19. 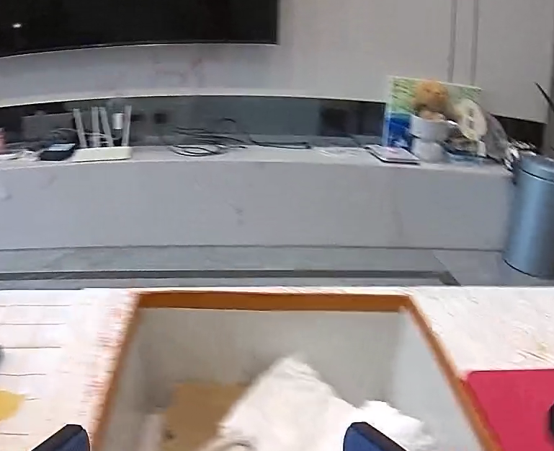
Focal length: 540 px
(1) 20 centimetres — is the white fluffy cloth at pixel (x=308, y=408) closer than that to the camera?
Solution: no
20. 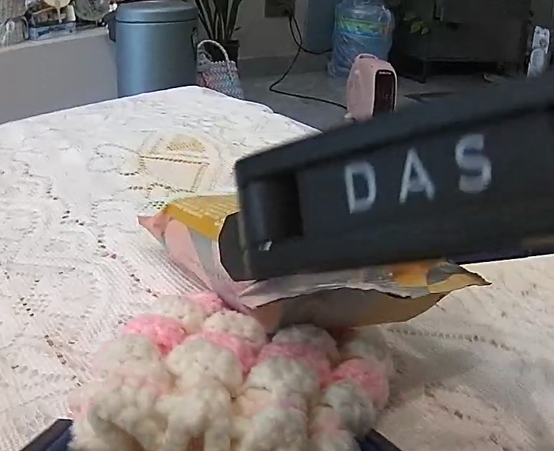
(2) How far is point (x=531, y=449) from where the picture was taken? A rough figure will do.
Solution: That's 16 centimetres.
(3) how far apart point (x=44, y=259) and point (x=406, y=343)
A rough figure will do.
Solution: About 17 centimetres.
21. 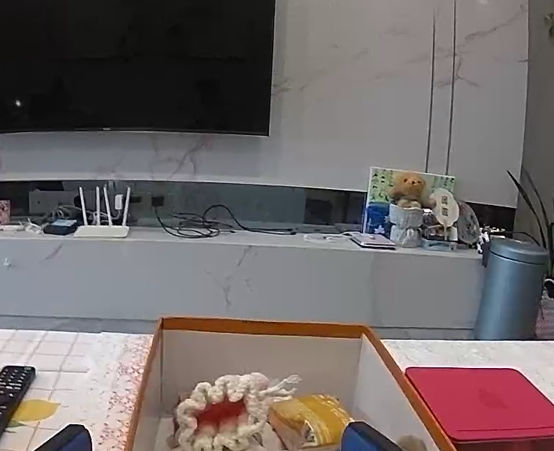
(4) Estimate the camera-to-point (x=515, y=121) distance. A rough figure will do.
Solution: Point (x=515, y=121) sits about 227 centimetres away.
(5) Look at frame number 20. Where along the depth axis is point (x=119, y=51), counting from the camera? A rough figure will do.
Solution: Roughly 151 centimetres from the viewpoint.
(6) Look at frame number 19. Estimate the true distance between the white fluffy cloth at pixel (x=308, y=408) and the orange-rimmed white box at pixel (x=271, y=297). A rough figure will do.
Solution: 9 centimetres or so.
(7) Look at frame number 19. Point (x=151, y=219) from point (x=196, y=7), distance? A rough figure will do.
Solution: My estimate is 75 centimetres.
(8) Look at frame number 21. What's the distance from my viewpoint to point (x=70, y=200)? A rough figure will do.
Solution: Estimated at 205 centimetres.
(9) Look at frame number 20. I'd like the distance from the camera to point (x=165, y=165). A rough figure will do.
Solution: It's roughly 34 centimetres from the lens.
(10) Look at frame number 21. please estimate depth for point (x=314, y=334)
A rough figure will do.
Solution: Looks like 54 centimetres.
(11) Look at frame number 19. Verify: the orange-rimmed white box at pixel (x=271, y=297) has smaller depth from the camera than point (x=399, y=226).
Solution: yes
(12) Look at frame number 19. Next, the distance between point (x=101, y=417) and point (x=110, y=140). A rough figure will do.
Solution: Somewhere around 174 centimetres.
